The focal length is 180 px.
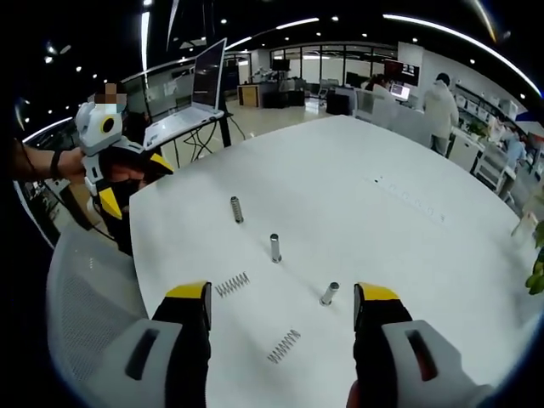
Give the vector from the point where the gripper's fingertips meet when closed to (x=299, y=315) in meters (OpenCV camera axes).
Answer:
(0.024, 0.086, 0.088)

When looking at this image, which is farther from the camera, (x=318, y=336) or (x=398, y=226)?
(x=398, y=226)

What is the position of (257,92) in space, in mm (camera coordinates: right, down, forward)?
(-607, -3166, 4174)

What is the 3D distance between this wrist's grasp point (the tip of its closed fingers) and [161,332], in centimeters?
9.3

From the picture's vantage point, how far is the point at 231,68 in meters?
4.36

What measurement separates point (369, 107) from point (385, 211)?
171.3 centimetres

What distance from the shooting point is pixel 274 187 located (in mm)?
430

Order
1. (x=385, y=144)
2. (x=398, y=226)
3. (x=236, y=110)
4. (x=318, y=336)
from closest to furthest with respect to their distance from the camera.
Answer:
(x=318, y=336), (x=398, y=226), (x=385, y=144), (x=236, y=110)

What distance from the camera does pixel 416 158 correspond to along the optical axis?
1.861 ft

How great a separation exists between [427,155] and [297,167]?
678mm

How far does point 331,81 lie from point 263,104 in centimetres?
233.9

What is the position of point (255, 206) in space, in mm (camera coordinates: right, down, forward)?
(-51, -4, 383)

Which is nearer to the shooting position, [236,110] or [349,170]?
[349,170]

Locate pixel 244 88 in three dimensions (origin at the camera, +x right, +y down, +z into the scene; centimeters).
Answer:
(-100.8, -343.8, 431.1)

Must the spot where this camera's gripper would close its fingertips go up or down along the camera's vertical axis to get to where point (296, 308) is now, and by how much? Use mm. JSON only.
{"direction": "down", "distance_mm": 78}

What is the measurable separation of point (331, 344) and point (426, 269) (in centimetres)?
22.4

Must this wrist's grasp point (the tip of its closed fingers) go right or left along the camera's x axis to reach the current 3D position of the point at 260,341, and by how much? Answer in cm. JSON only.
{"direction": "left", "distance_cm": 2.9}

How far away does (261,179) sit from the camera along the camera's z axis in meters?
0.46

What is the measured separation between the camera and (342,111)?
3874 millimetres

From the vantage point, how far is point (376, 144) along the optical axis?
645mm

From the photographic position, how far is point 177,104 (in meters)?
4.27

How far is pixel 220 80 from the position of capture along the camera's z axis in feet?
1.31

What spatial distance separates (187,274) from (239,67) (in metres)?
6.37

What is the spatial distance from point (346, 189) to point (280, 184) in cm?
16.1

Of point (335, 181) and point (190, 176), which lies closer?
point (335, 181)

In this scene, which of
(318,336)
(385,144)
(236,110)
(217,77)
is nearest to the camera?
(318,336)

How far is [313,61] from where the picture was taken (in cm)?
430.4
